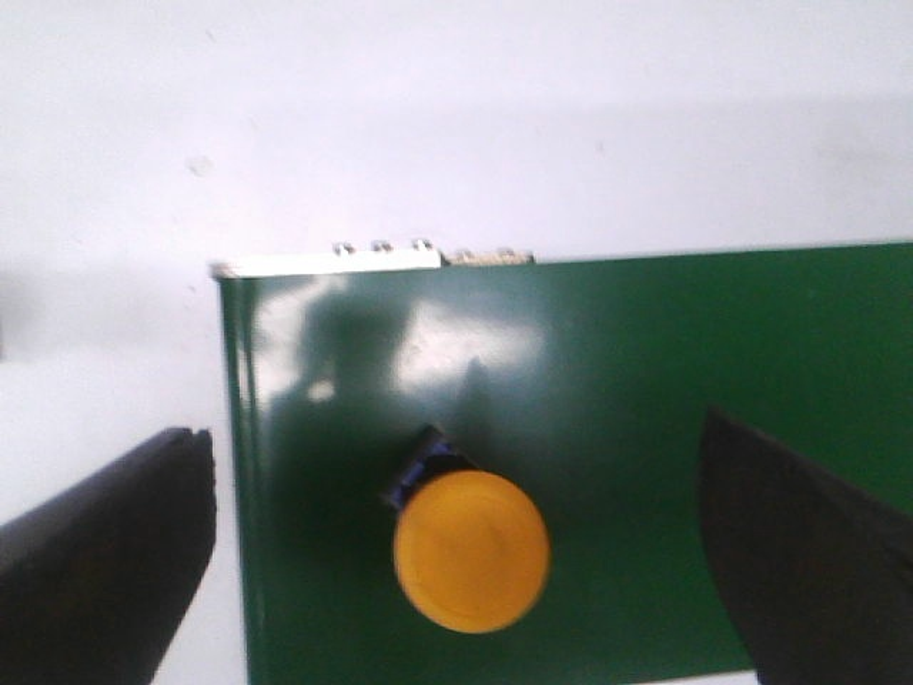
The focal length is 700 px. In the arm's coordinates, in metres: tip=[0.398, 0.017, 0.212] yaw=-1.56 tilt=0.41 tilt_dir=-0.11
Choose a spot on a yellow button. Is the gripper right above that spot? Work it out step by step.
Yellow button: at (471, 541)
Spot straight below the gripper: (427, 424)
Gap right in the picture ≈ 0.008 m
Gap up in the picture ≈ -0.017 m
Picture right, in the arm's axes = (cos(yaw), sin(yaw)) = (cos(-1.56), sin(-1.56)) = (0.011, -1.000)
Picture up, in the arm's axes = (-sin(yaw), cos(yaw)) = (1.000, 0.011)
Move = gap right · picture right + gap up · picture up = 0.008 · (0.011, -1.000) + (-0.017) · (1.000, 0.011) = (-0.017, -0.008) m
New position = tip + move = (0.398, 0.017) + (-0.017, -0.008) = (0.381, 0.009) m
Length of the move = √((-0.017)² + (-0.008)²) = 0.019 m
Lined up (within 0.02 m)? 0.019 < 0.02, so yes
